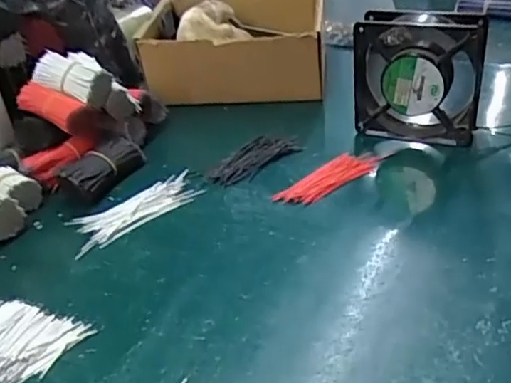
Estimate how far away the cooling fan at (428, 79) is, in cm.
56.3
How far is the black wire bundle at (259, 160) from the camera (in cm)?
56.8
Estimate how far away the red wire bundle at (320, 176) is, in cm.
52.8
